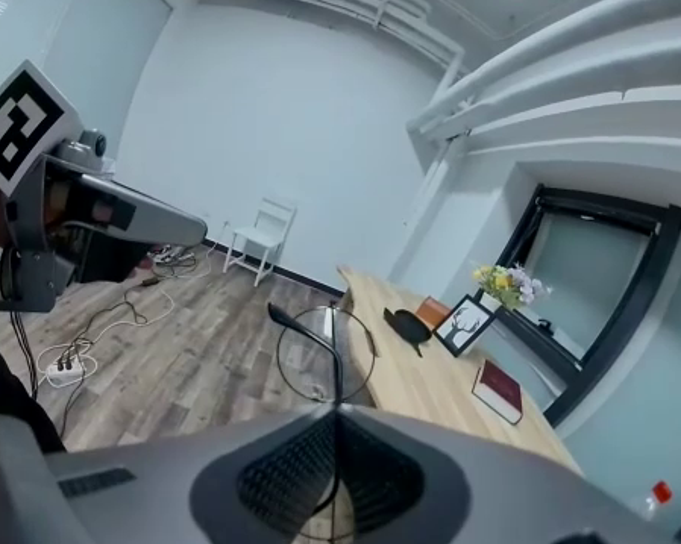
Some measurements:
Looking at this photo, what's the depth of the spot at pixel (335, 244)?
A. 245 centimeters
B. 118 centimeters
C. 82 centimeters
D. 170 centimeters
A.
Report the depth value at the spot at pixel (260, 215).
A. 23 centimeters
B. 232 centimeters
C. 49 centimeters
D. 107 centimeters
B.
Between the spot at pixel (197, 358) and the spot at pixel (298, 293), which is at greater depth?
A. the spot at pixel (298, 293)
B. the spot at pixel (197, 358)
A.
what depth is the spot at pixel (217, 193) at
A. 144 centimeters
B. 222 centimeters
B.
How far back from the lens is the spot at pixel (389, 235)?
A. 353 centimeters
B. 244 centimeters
B.
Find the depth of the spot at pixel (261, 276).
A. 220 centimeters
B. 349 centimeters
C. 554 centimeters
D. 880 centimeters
A.
